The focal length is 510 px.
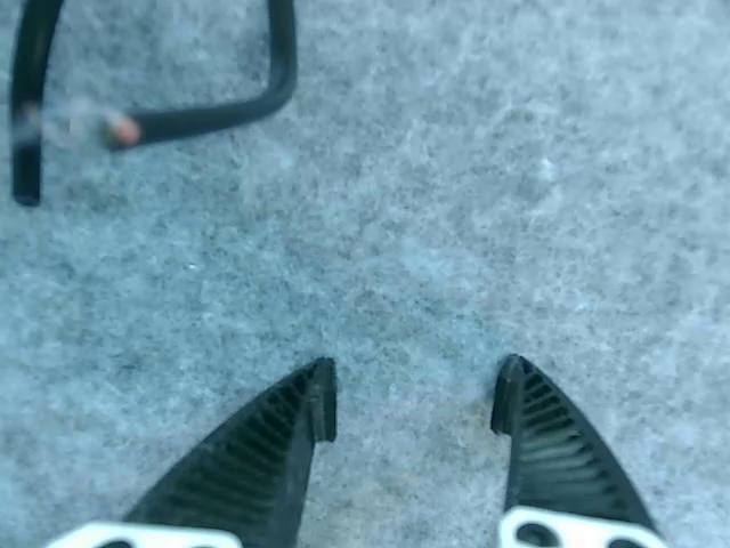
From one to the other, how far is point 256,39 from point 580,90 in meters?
0.069

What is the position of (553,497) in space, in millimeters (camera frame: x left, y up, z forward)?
(-26, -34, 78)

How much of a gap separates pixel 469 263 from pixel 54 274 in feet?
0.299

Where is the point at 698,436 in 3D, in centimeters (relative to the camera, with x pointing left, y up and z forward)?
(-7.5, -3.8, 12.0)

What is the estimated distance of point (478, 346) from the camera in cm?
11.7

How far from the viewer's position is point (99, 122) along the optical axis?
109 mm

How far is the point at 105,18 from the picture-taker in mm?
106

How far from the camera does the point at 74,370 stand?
0.116m

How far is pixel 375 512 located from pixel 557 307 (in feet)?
0.209

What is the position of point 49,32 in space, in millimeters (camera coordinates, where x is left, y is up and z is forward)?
(68, 50, 105)

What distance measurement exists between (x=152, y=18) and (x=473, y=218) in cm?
7.9

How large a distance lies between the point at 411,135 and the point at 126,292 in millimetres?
71

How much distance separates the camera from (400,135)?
0.110 metres

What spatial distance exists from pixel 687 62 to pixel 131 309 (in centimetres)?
13.1

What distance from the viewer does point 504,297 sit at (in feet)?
0.377

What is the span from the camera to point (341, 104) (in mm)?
109

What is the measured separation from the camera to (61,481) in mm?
120

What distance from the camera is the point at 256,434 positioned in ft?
0.301
